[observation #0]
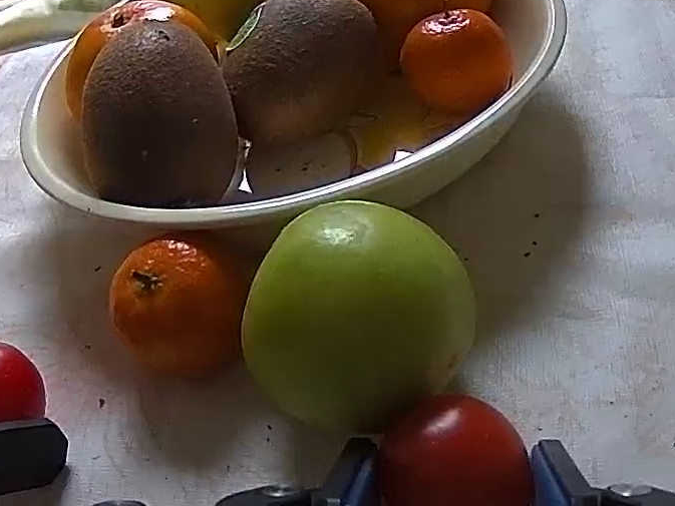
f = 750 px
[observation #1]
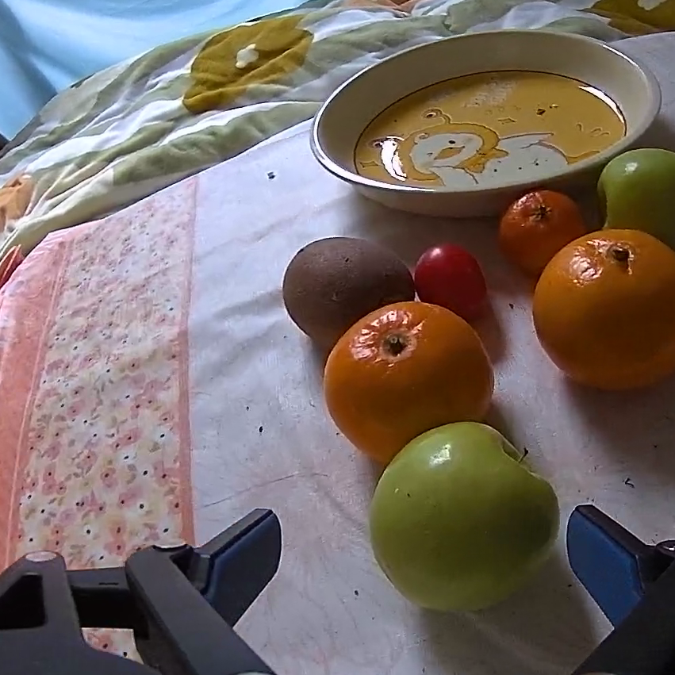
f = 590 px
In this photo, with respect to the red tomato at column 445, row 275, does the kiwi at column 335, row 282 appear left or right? left
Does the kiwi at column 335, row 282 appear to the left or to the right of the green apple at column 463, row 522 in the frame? left
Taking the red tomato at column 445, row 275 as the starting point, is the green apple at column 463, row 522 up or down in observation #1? down
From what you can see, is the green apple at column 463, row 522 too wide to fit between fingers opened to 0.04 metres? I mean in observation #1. yes
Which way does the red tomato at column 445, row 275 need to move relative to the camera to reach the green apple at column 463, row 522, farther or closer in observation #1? closer
